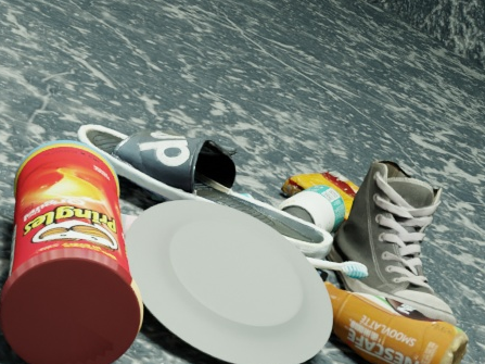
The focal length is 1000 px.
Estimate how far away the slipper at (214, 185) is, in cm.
95.4
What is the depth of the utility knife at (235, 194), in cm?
100.6
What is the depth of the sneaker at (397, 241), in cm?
97.5
